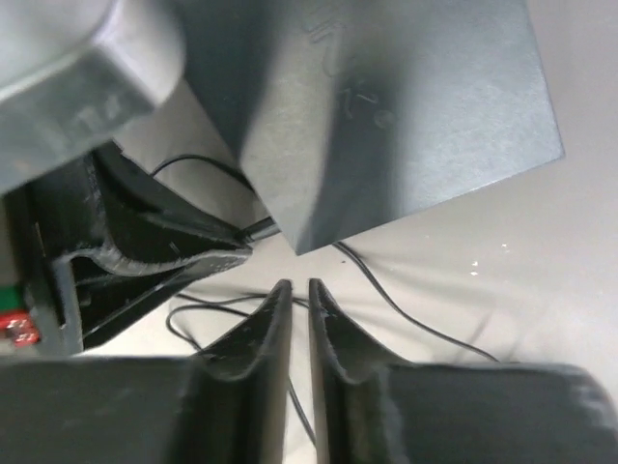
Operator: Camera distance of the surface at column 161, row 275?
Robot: 14.2 cm
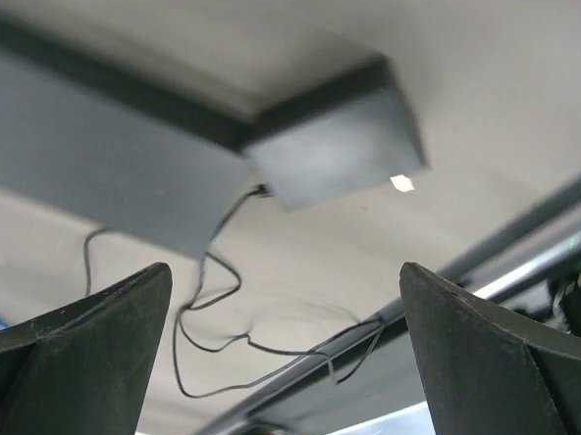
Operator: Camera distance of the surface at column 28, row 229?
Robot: 29.9 cm
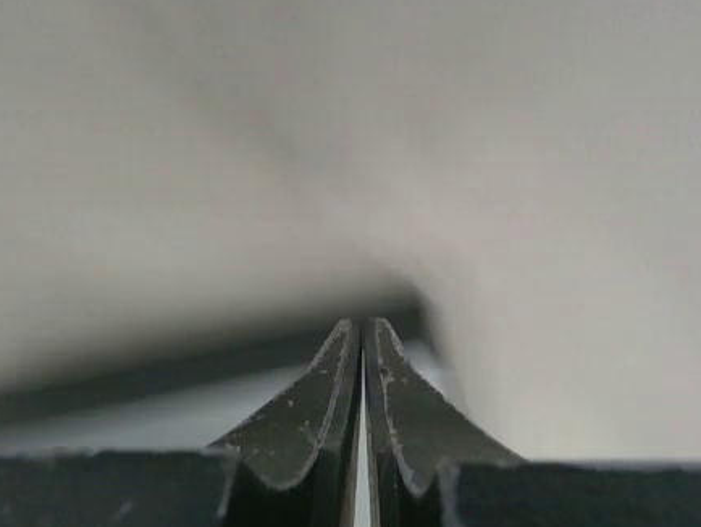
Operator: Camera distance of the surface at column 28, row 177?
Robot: 17.7 cm
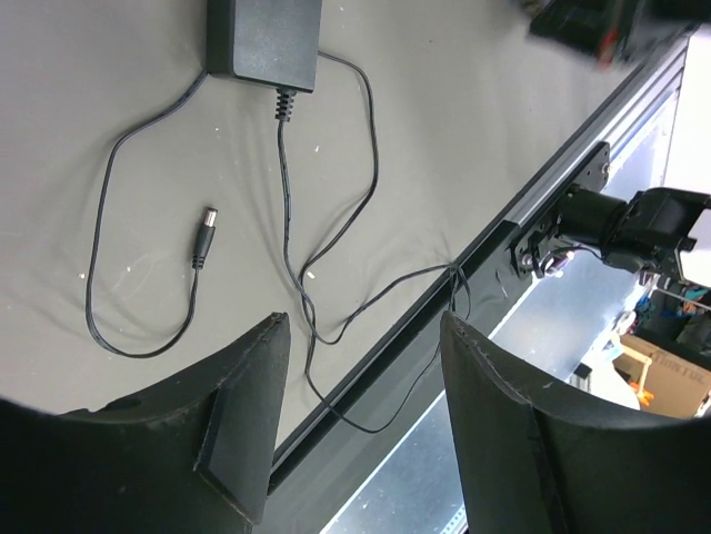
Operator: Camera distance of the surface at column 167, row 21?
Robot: 19.6 cm
